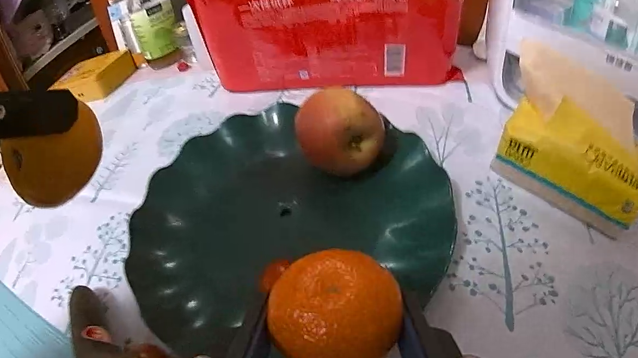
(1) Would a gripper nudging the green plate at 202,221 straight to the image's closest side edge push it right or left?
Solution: Left
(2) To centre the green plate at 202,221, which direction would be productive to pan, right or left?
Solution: Left
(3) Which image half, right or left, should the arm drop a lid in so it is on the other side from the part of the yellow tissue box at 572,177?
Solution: Left
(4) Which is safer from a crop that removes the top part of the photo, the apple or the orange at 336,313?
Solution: The orange
